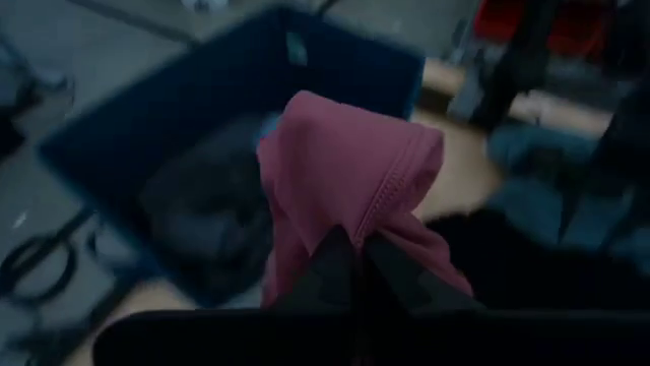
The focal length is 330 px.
depth at the spot at pixel x=324, y=231 (centimetres): 11.0
camera range to the spot at pixel x=372, y=196 (centimetres): 9.7
the spot at pixel x=168, y=298 range from camera (centimetres): 48.7
extra camera distance the spot at pixel x=542, y=137 compared to the spot at pixel x=355, y=73 (centimetres): 11.8
true distance the spot at pixel x=598, y=239 to the spot at pixel x=372, y=196 (centimetres): 50.8
distance from camera to the spot at pixel x=289, y=25 (centimetres): 51.4
distance between the spot at pixel x=289, y=25 and the spot at pixel x=168, y=298 (centimetres): 45.6
the spot at pixel x=598, y=239 z-depth (centimetres): 44.8
